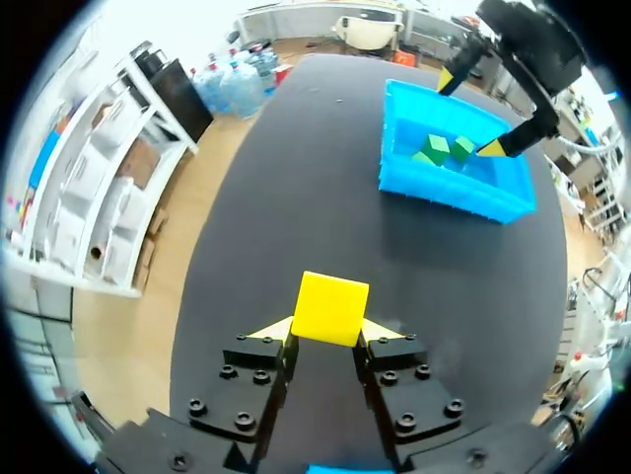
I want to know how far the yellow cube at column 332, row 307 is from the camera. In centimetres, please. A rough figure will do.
Roughly 9 cm.
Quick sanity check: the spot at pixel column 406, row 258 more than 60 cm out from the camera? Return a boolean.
False
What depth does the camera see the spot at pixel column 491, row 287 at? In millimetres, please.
I'd estimate 212 mm.
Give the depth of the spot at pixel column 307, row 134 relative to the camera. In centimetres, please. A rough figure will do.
Approximately 29 cm.
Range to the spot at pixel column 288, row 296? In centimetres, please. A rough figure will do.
Maybe 23 cm.
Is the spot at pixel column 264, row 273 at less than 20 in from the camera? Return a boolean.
True
